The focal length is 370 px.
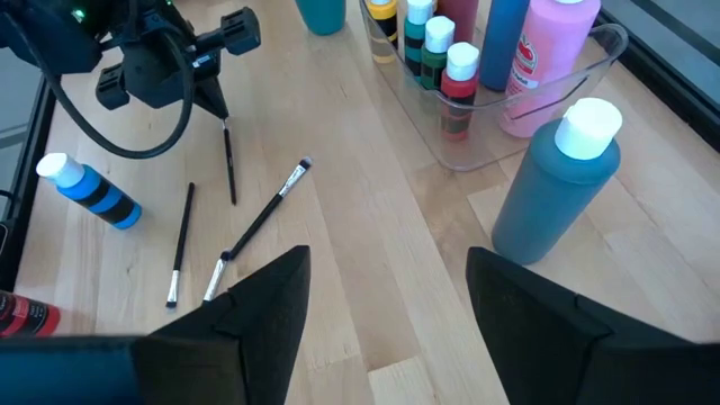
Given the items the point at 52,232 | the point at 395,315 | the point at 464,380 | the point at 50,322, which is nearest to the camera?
the point at 464,380

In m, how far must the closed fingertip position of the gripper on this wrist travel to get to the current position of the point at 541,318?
0.05

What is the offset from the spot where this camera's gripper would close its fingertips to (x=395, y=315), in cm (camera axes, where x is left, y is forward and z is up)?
(-2.2, 20.5, -8.0)

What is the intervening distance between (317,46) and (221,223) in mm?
283

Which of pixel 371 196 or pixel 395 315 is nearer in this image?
pixel 395 315

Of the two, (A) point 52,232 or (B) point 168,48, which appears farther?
(A) point 52,232

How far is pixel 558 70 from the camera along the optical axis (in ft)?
1.00

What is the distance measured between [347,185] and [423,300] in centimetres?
14.2

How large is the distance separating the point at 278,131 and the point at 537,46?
0.930ft

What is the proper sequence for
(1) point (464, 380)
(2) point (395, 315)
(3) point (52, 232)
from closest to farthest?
(1) point (464, 380)
(2) point (395, 315)
(3) point (52, 232)

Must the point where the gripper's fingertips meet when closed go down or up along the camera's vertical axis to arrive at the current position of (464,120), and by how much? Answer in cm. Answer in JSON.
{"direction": "up", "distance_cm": 8.5}

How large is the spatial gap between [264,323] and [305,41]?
51.8cm

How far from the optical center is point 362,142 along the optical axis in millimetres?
414

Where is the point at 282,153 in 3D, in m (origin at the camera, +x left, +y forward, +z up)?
(0.086, 0.420, 0.054)

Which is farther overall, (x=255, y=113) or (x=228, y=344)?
(x=255, y=113)

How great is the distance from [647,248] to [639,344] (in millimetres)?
334

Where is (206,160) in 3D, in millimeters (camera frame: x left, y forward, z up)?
(178, 430, 47)

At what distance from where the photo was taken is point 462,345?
29.5 cm

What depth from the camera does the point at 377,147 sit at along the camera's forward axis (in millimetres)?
408

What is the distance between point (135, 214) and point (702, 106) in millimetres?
591

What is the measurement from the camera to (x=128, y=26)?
31.4 centimetres

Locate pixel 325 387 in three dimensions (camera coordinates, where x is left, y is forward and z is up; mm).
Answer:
(26, 292, -150)

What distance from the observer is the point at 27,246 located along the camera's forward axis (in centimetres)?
40.0

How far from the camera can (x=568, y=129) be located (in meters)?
0.20

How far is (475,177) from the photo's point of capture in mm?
373

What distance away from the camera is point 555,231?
258mm

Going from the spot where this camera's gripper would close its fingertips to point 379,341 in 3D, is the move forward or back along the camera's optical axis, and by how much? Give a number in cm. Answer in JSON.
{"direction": "forward", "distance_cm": 19.6}
